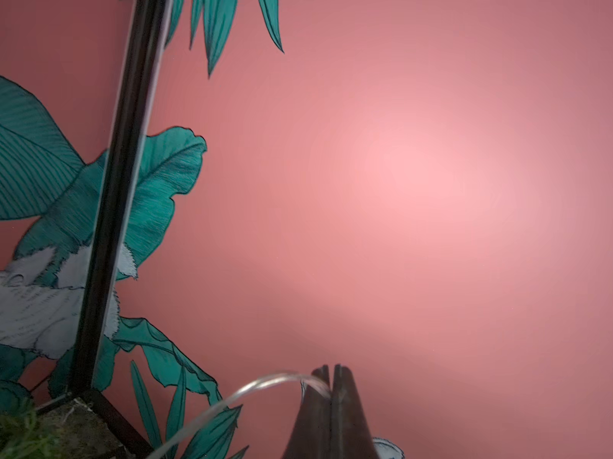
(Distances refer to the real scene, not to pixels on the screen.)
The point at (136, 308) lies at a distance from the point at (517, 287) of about 64.5 cm.
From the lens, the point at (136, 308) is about 54.1 cm away.
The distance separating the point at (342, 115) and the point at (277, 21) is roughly 17.7 cm.
